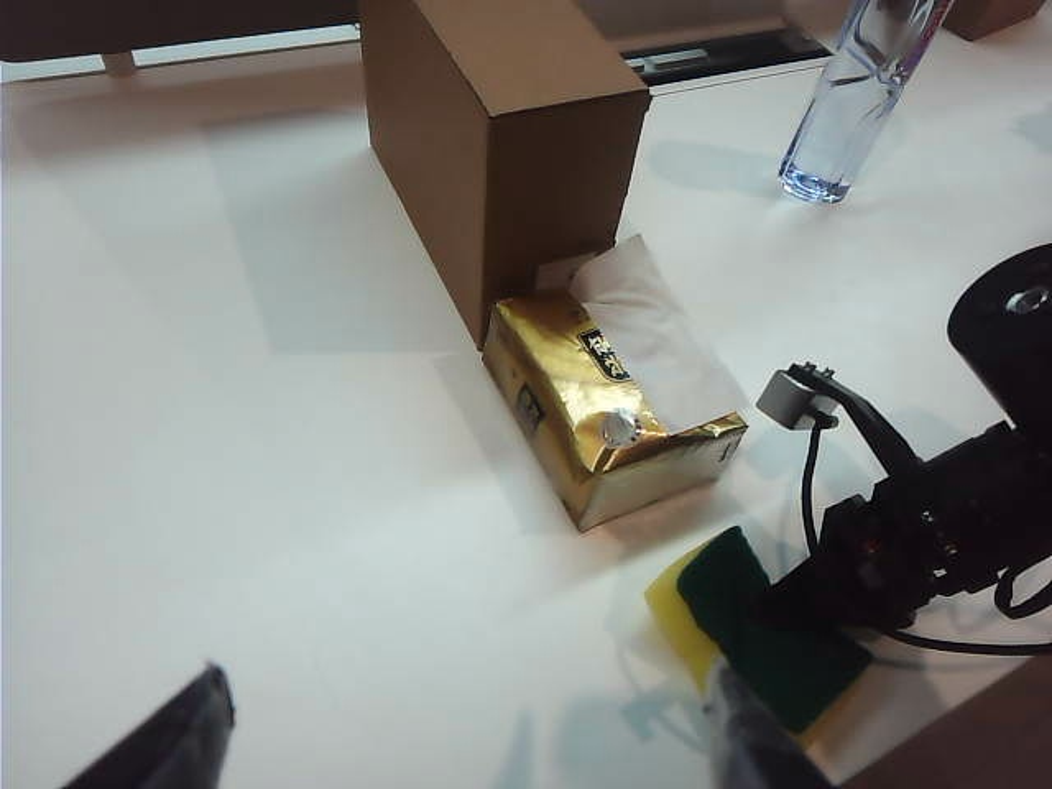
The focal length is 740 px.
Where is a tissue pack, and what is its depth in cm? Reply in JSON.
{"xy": [612, 461], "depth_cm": 38.3}
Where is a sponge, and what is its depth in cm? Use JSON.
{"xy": [798, 669], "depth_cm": 37.1}
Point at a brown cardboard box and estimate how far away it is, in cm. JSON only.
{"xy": [505, 110], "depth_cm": 35.9}
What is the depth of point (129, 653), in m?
0.352
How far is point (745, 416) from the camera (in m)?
0.486
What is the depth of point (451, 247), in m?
0.480
